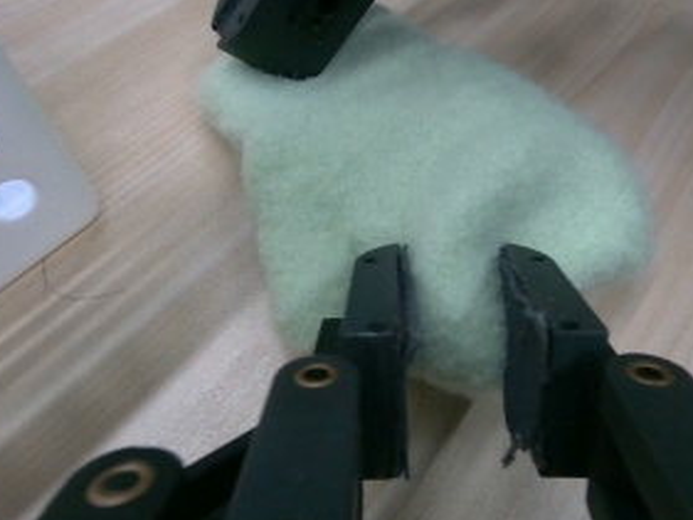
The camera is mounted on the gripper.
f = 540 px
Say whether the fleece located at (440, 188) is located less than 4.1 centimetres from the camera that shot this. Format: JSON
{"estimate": false}
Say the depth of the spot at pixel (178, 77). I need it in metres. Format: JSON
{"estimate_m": 0.157}
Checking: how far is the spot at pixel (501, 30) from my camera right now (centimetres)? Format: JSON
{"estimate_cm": 16.4}
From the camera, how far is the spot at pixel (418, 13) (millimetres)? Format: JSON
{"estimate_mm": 168}
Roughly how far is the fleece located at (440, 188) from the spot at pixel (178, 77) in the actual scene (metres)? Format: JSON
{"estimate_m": 0.095}
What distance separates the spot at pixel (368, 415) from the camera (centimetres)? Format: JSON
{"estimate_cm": 7.2}
